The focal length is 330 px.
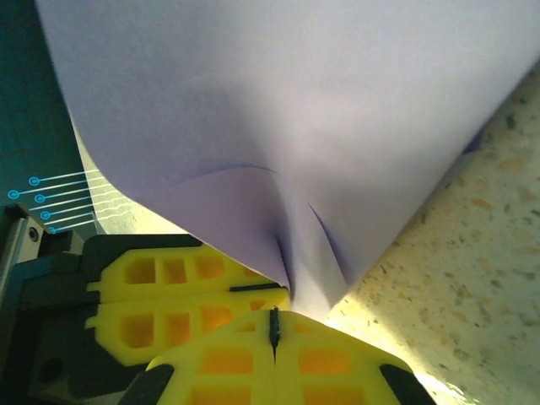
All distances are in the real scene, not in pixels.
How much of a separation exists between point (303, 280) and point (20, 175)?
28.27 inches

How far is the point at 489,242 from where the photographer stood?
0.211 ft

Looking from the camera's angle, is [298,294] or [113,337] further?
[298,294]

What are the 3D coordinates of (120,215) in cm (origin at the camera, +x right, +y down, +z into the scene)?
(-19.8, 1.3, 43.1)

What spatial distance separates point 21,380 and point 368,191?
0.104m

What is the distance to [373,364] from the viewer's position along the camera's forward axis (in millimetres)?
62

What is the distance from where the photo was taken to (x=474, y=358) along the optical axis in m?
0.073

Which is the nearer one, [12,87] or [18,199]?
[12,87]

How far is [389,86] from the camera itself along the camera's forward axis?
7.0 centimetres

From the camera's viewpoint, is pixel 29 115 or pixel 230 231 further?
pixel 29 115

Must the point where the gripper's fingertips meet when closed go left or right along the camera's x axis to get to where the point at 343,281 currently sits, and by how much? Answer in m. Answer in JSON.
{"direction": "right", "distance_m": 0.021}

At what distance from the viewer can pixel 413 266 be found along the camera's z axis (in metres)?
0.080

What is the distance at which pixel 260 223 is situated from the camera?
0.366ft

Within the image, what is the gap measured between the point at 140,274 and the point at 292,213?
0.184ft

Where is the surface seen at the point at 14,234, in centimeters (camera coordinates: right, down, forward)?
(-9.3, 1.0, 11.8)

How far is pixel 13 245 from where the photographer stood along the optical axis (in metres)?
0.115

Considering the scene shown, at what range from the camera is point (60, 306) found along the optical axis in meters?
0.097

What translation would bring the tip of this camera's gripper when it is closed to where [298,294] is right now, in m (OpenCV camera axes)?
(0.008, -0.002, 0.028)

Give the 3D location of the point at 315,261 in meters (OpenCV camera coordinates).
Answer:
(0.014, 0.018, 0.109)

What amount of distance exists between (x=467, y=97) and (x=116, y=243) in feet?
0.362

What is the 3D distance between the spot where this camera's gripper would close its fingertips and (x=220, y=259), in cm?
3.8

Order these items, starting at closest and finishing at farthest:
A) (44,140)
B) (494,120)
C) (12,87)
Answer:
(494,120), (12,87), (44,140)

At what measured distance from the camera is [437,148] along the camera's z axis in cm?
6.6

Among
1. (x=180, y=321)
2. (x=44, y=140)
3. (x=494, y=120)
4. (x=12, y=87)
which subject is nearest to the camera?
(x=494, y=120)

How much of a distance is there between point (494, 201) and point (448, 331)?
0.034m

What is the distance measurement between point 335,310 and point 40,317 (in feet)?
0.300

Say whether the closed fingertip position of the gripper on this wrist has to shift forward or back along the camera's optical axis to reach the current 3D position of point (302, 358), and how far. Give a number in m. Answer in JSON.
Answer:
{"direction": "back", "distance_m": 0.025}
